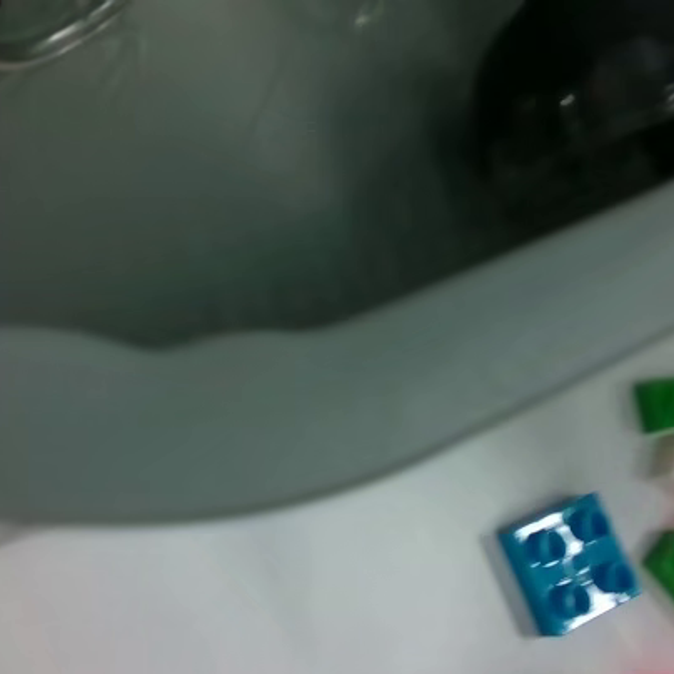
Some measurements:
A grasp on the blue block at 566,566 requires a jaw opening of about 3.1 cm.
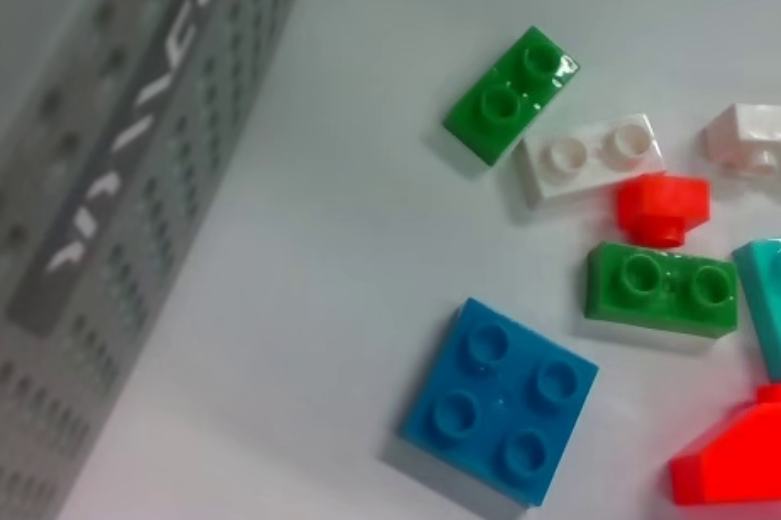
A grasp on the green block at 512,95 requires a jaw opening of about 1.6 cm.
